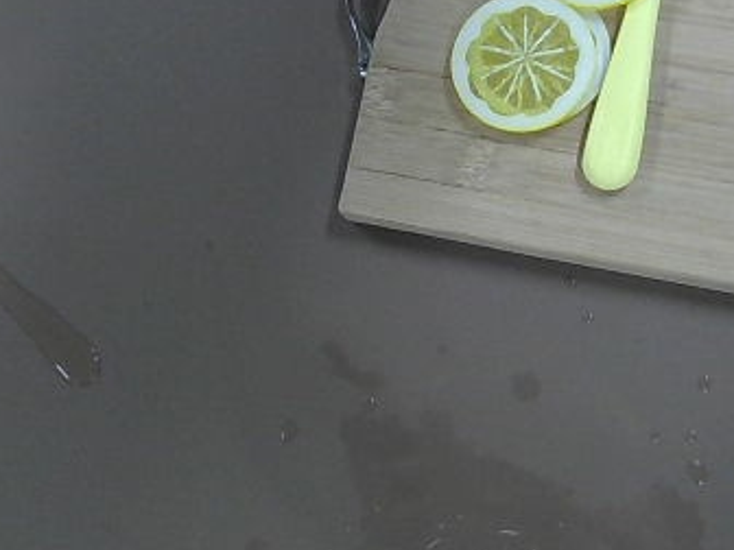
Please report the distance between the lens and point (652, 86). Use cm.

About 40.5 cm

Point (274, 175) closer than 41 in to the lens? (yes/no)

Yes

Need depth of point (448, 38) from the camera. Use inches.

About 16.5 in

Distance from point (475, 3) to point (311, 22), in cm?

About 7.5 cm

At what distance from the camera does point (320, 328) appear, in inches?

About 17.0 in

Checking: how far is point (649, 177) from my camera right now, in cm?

About 40.1 cm

